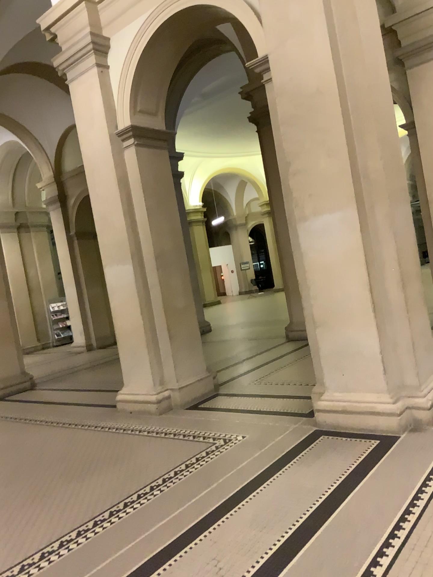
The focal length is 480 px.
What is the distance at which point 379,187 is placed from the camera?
3828 mm

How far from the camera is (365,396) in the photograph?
3846 millimetres

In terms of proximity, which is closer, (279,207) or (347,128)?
(347,128)

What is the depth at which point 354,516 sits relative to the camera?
2576 millimetres

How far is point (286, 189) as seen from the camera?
13.6ft

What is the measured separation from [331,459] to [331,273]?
4.70 feet

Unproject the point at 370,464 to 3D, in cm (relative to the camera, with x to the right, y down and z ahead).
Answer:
(102, 120, 317)

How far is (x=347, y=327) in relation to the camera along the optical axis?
152 inches

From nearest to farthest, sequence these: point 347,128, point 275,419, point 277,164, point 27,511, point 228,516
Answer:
point 228,516 < point 27,511 < point 347,128 < point 277,164 < point 275,419

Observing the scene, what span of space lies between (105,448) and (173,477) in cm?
114

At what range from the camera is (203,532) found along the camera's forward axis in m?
2.70

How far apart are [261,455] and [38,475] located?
74.7 inches

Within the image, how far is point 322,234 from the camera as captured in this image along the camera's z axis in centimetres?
391

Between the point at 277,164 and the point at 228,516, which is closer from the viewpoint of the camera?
the point at 228,516

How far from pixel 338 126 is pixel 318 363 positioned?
6.35ft

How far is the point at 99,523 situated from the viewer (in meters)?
3.02

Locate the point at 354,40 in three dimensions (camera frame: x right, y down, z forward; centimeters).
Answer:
(110, -192, 382)

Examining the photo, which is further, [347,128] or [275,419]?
[275,419]

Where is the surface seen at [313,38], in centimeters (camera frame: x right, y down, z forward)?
(77, -191, 376)

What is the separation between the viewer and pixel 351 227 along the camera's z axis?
3.74m

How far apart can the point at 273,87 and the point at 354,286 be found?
70.2 inches

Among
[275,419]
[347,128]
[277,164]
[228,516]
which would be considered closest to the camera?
[228,516]

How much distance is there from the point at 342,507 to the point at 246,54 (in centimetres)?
373
